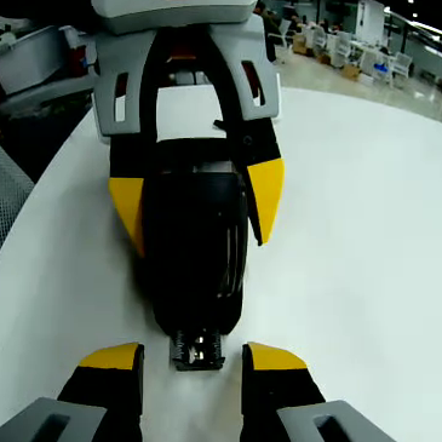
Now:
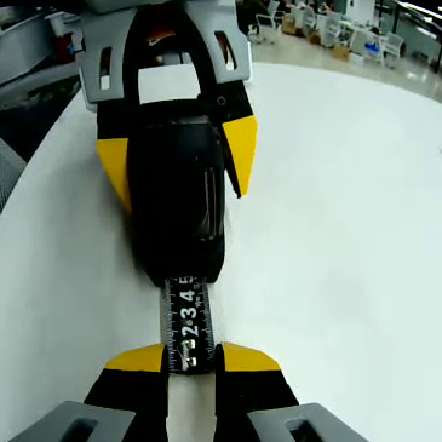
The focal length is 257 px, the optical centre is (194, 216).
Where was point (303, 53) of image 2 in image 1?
[313, 73]
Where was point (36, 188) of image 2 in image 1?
[44, 209]
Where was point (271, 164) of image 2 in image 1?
[286, 196]
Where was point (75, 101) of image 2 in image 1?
[87, 120]
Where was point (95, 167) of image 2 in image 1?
[106, 195]
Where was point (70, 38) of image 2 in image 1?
[84, 51]
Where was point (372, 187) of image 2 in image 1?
[385, 220]
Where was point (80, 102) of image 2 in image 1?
[92, 125]
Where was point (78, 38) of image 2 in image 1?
[91, 53]
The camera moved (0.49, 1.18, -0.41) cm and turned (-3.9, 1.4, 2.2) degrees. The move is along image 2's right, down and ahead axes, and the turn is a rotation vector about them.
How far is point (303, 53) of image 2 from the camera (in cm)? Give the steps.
Match in image 1: (313, 73)
Lens distortion: too large to triangulate
Depth by eye ≈ 267.5 cm
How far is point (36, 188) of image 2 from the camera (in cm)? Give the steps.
Match in image 1: (44, 209)
Lens distortion: too large to triangulate
Depth by eye ≈ 21.7 cm
